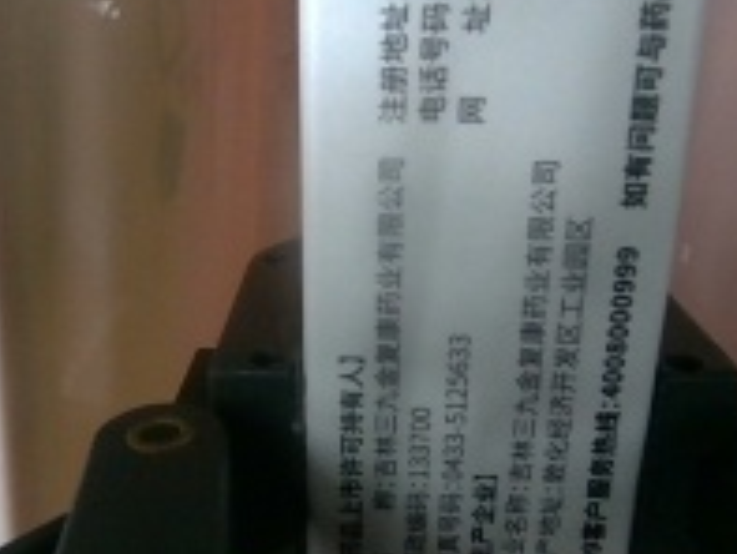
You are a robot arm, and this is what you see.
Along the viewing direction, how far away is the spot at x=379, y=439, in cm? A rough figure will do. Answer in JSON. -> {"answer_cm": 7}
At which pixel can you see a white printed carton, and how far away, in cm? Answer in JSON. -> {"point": [491, 248], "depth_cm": 7}
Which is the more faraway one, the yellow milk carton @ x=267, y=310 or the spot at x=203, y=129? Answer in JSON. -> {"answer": null}
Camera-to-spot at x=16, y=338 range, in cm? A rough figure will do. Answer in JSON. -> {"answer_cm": 10}
